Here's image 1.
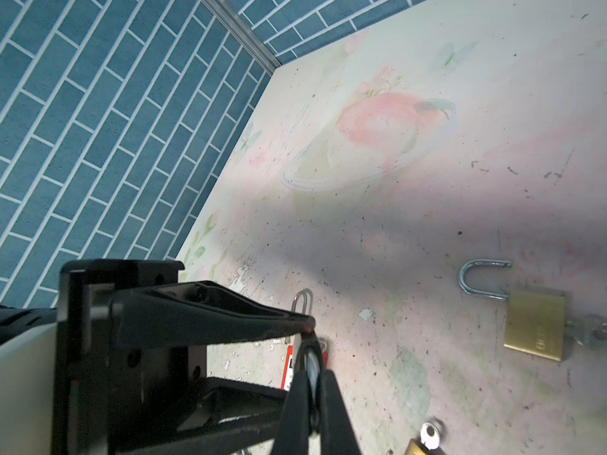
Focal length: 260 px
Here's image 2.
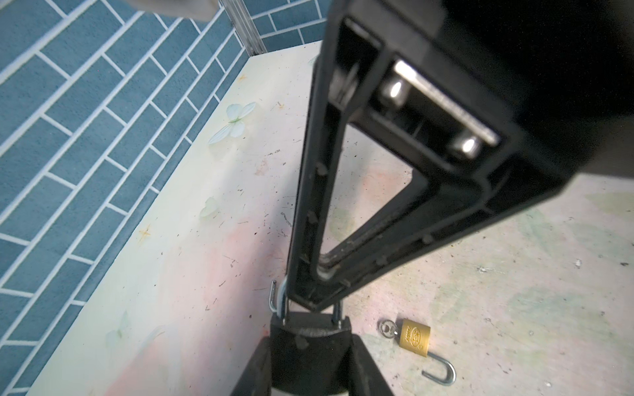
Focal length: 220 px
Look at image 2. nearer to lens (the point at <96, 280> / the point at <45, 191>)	The point at <45, 191>.
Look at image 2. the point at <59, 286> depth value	13.9 inches.
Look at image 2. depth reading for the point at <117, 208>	15.8 inches.
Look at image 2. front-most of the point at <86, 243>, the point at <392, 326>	The point at <392, 326>.
